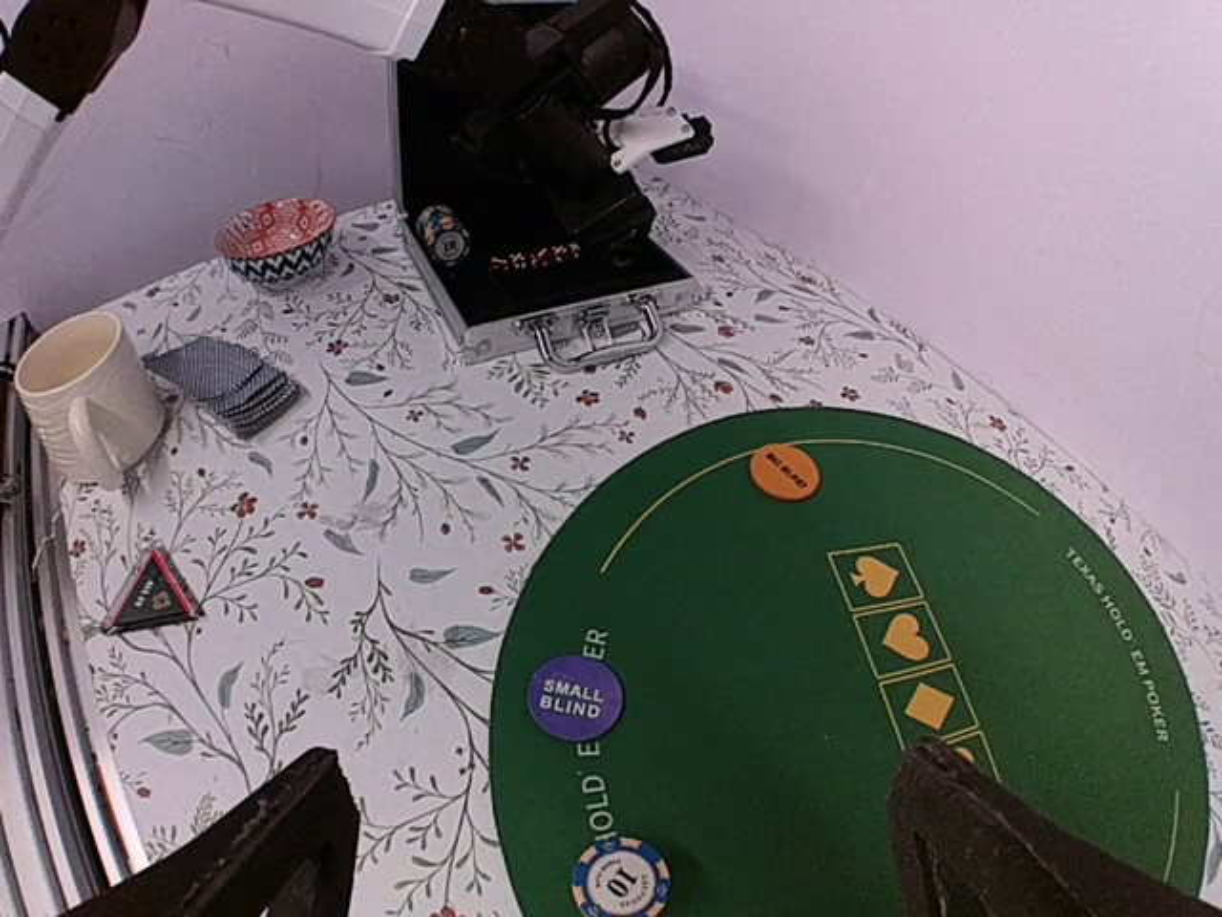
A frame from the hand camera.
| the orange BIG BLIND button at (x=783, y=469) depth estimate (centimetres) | 43.0 |
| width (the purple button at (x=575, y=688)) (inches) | 1.8 |
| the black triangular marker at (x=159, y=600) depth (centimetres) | 30.9 |
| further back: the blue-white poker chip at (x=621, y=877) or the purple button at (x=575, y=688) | purple button |
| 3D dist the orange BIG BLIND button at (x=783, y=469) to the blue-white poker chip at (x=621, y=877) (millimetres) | 284 |
